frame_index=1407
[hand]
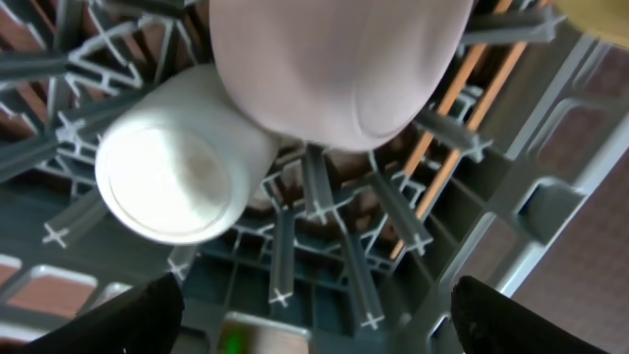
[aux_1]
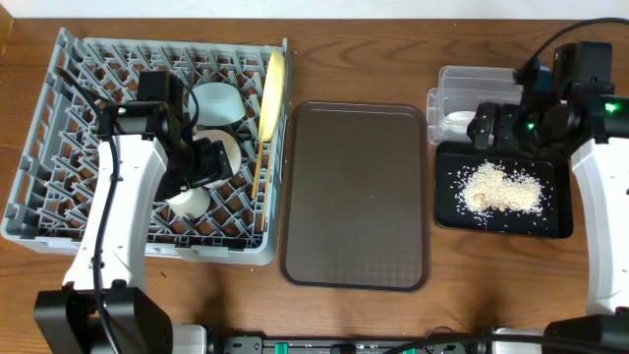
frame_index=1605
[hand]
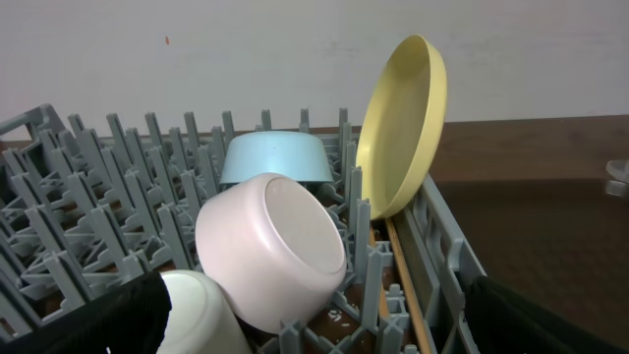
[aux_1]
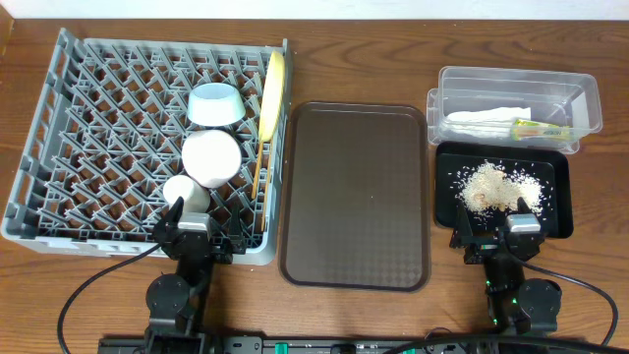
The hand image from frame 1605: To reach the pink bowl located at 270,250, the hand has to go left.
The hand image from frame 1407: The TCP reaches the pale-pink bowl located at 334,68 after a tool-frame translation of 0.2 inches right, 2.3 inches up and 1.2 inches forward.
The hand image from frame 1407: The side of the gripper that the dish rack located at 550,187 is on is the right.
